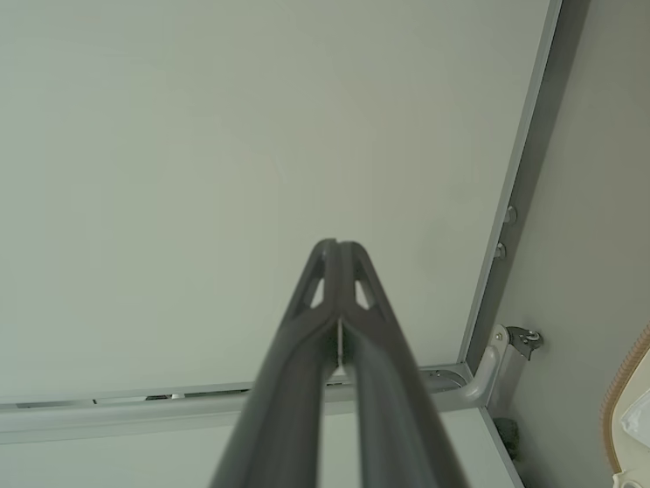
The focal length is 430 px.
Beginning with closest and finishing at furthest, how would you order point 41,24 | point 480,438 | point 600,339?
point 41,24
point 600,339
point 480,438

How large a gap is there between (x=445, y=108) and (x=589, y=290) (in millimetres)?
391

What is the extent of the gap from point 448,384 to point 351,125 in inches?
26.69

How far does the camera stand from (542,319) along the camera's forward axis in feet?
2.774

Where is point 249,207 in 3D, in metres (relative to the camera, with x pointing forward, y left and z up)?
(0.787, 0.137, 0.068)

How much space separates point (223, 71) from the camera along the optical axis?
66.0 cm

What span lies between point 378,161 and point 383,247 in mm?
185

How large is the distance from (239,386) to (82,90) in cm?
70.4

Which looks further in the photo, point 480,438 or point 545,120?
point 480,438

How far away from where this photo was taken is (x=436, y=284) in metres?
0.929

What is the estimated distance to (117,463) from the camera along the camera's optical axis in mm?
852

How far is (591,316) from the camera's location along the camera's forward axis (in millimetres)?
704

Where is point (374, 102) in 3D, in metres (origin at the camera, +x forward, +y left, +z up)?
(0.703, -0.083, 0.233)

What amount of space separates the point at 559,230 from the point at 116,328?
0.906 m

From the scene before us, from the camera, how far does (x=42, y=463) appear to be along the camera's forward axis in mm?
842

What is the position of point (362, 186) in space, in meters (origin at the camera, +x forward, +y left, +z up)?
(0.784, -0.070, 0.106)

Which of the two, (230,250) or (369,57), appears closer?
(369,57)

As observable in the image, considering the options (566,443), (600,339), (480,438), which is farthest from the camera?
(480,438)

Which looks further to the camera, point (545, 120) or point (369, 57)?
point (545, 120)

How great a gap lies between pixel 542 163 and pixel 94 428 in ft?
3.559

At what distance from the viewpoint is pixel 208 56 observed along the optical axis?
646 mm

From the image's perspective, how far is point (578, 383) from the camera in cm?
73.9

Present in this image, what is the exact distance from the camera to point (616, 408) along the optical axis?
0.458 m
